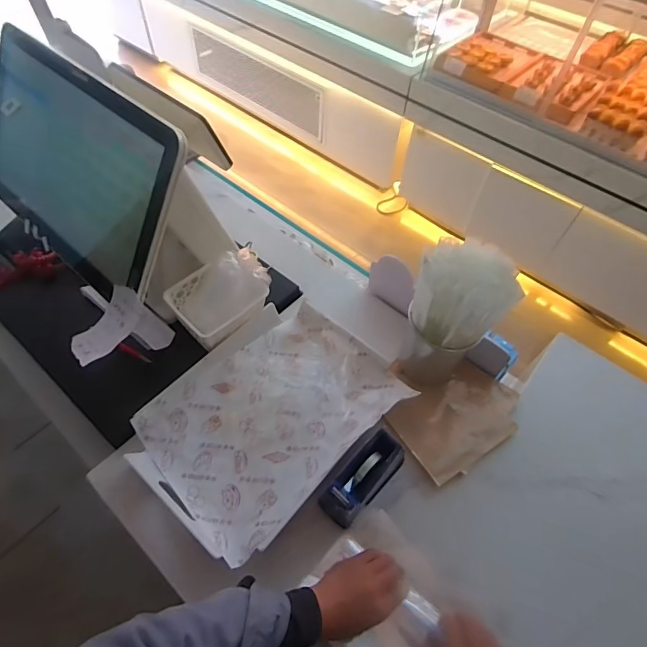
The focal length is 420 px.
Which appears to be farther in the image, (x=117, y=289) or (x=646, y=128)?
(x=646, y=128)

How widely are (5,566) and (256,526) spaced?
4.699 ft

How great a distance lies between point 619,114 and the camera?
60.36 inches

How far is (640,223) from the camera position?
5.380 ft

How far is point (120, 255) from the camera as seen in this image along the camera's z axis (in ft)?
1.746

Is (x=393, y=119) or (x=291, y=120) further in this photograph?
(x=291, y=120)

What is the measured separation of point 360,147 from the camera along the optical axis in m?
2.322

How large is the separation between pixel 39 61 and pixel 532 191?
71.70 inches

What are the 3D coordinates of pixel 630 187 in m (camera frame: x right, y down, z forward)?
(1.055, -0.469, 1.459)

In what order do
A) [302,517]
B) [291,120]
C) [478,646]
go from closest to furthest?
[478,646] < [302,517] < [291,120]

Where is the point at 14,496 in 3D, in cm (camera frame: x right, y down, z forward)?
(-109.6, 61.4, 150.4)

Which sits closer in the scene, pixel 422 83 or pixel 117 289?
pixel 117 289

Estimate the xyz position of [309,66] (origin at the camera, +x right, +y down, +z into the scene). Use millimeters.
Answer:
(-77, -1407, 2325)

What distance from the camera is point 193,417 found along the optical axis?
26.62 inches

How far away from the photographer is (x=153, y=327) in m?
0.743

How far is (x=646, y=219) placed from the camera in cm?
162.1

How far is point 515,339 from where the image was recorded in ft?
7.776

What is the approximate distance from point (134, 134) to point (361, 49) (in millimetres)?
1915

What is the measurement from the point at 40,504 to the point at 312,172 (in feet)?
6.703

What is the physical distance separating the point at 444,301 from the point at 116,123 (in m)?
0.469

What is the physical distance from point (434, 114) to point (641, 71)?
2.874 ft

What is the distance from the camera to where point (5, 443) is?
1.530 metres

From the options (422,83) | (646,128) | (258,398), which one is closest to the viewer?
(258,398)
